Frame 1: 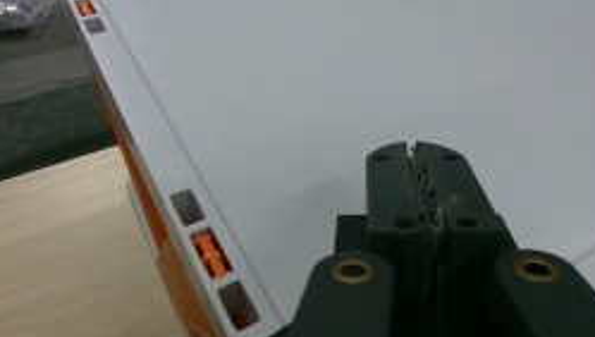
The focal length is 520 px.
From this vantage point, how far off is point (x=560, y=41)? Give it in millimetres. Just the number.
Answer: 164
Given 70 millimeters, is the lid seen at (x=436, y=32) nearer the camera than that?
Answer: no
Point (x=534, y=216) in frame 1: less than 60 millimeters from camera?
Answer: no
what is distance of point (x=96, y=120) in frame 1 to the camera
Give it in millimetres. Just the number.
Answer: 1427
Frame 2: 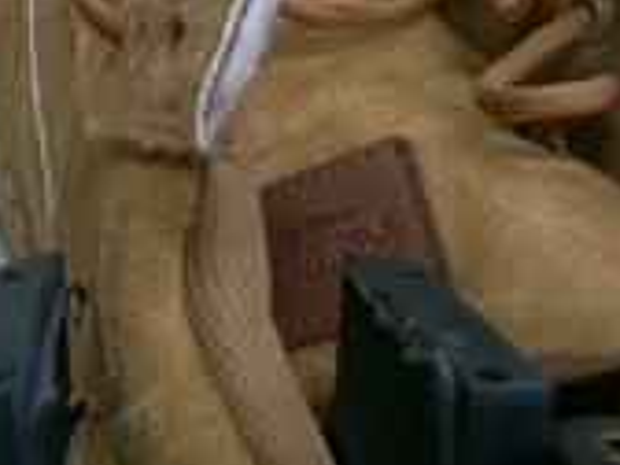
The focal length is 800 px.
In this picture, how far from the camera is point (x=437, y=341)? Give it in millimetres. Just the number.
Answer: 85
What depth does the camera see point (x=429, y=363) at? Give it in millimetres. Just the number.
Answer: 82
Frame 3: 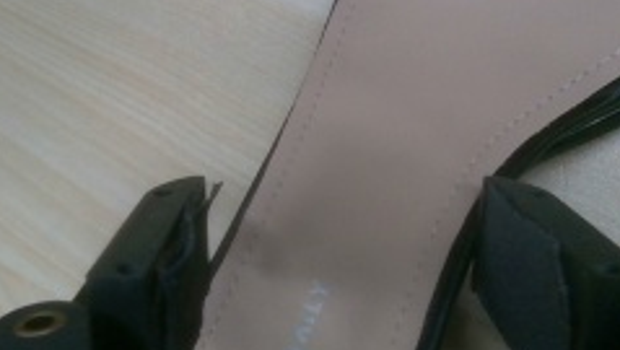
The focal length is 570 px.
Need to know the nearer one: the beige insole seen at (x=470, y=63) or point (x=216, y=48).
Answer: beige insole seen at (x=470, y=63)
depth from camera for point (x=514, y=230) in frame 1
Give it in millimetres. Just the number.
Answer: 92
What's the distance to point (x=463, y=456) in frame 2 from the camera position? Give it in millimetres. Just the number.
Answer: 77
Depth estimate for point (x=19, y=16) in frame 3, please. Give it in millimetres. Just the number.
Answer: 203
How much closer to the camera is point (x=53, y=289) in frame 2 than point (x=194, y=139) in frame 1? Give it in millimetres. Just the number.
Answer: 40
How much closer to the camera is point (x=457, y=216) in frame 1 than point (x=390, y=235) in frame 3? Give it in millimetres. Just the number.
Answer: 39
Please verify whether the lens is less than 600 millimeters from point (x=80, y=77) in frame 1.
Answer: no
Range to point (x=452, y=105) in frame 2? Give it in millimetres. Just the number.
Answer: 177
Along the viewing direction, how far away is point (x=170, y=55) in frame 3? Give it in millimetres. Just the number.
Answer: 175
